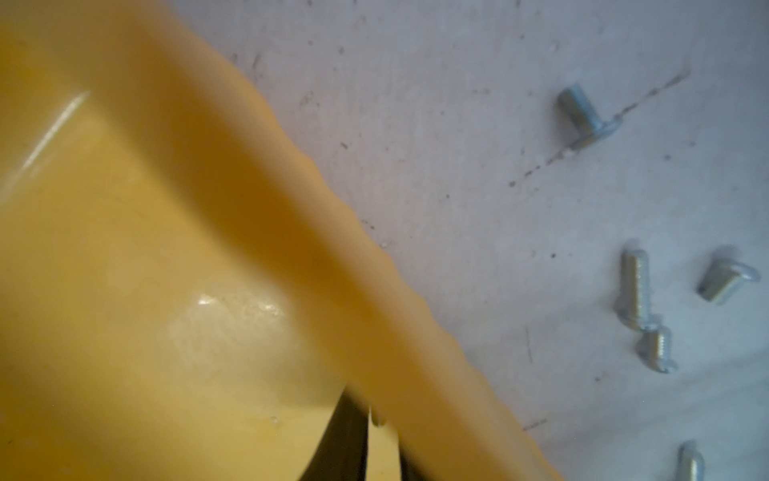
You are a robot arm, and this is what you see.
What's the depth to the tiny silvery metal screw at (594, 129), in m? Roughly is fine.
0.08 m

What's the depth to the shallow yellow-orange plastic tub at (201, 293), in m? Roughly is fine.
0.09 m

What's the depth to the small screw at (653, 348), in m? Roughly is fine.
0.09 m

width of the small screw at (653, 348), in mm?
11 mm

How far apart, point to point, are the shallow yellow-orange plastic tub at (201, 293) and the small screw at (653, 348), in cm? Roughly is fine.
15 cm

